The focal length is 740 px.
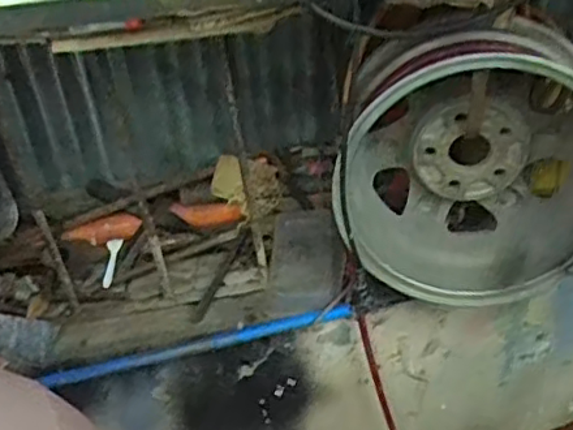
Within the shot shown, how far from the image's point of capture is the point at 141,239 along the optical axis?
1201mm

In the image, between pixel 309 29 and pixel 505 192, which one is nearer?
pixel 309 29

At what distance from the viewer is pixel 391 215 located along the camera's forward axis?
3.760 feet

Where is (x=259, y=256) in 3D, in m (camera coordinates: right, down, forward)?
(-0.044, 0.068, 1.230)

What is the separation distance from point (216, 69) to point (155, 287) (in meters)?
0.363

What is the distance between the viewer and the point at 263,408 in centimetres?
129.5

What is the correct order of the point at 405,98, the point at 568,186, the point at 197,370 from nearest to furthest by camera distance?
the point at 405,98, the point at 568,186, the point at 197,370

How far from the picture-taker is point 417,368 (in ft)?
4.326

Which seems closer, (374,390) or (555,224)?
(555,224)

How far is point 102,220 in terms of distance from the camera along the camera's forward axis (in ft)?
4.379

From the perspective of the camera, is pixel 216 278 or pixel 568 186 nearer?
pixel 568 186

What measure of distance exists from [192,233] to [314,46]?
413 mm

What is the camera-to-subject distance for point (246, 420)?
1.300 m

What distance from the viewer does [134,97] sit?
49.52 inches

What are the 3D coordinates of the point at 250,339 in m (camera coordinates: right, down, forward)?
(-0.058, 0.200, 1.188)

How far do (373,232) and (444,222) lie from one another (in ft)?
0.399

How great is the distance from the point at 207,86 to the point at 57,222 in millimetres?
390

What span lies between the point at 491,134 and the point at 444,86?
0.156m

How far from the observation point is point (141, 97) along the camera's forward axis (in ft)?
4.117

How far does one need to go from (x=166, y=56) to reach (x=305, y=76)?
224 millimetres

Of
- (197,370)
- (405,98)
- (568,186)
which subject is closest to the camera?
(405,98)

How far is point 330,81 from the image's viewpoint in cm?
111.7

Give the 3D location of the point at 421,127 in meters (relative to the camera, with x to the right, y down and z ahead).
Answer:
(0.190, -0.124, 1.033)
